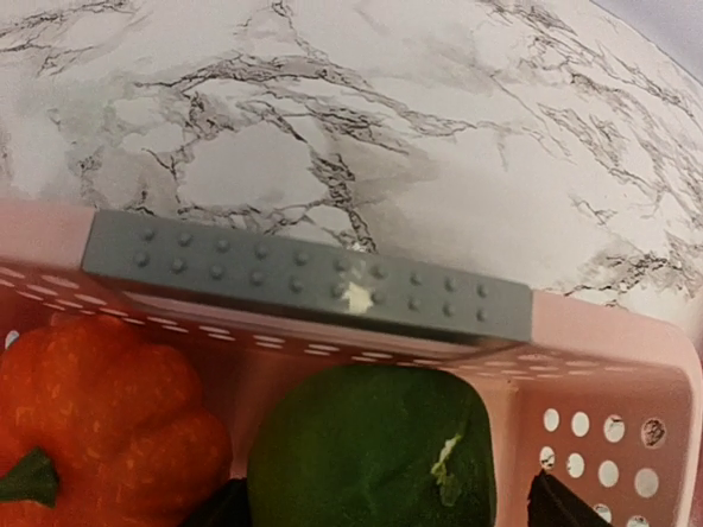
The grey strip at 298,279: which way does the orange-red pepper at 108,432 have to move to get there, right or left?
right
In image coordinates, must the orange-red pepper at 108,432 move up or down to reach the grey strip at 298,279?
up
